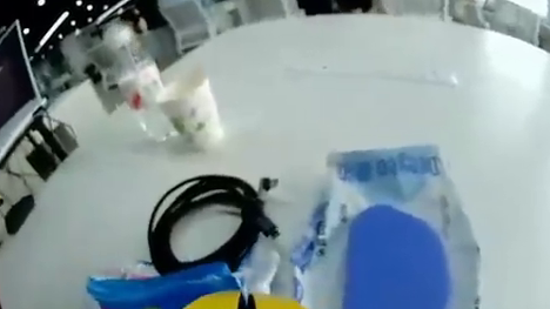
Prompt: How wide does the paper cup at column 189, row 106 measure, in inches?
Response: roughly 2.1 in

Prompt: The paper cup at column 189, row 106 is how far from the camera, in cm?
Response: roughly 25.6 cm

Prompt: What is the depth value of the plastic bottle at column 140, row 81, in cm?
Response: roughly 28.5 cm

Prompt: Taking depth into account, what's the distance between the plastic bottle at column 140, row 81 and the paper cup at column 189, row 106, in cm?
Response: roughly 9.5 cm

